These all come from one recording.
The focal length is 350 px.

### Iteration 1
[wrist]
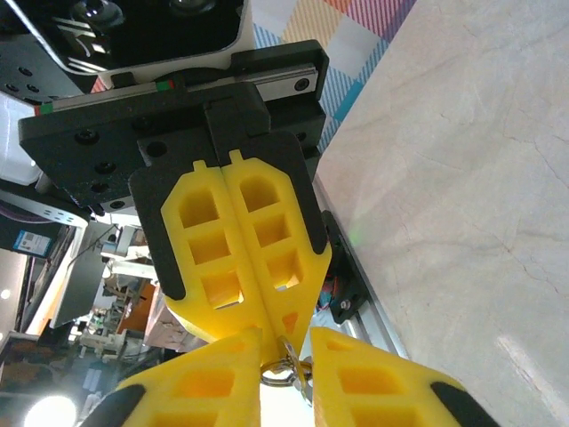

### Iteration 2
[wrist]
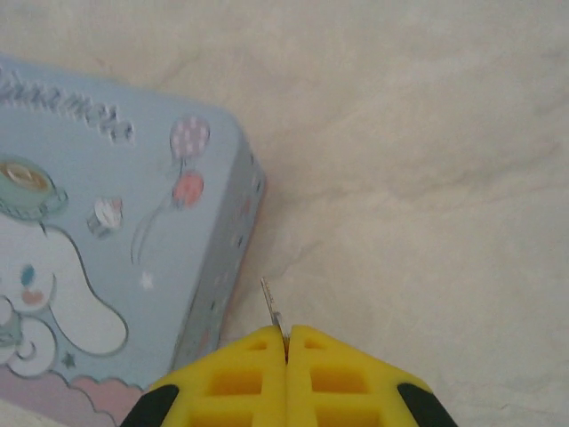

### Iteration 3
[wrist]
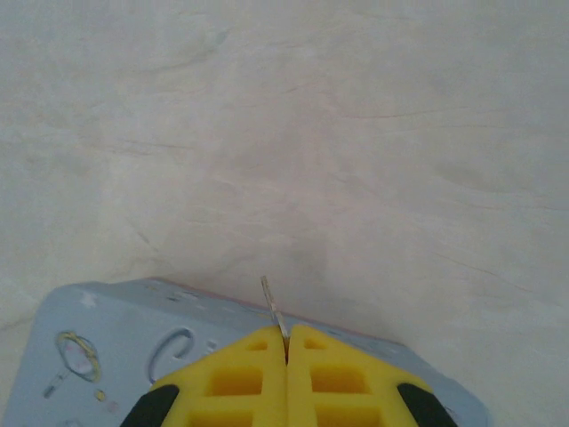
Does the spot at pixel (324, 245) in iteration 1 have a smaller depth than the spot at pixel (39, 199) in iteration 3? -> yes
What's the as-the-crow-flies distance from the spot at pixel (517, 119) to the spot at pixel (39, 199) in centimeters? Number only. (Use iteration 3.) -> 29.7
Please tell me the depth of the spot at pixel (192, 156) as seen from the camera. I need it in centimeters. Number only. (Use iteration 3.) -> 21.5
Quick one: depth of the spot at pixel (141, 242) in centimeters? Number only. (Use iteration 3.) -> 21.1
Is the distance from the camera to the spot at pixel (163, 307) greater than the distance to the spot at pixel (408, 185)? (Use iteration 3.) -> no
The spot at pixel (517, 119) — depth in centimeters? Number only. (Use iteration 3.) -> 20.6
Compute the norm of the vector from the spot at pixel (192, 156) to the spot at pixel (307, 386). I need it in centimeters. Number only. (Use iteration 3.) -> 17.6
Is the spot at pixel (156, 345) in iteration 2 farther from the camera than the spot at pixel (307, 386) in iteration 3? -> yes
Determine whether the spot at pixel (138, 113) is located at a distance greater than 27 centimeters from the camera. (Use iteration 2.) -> no
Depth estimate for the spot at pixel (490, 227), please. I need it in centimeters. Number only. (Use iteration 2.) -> 18.7
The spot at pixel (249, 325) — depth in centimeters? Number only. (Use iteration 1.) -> 9.7
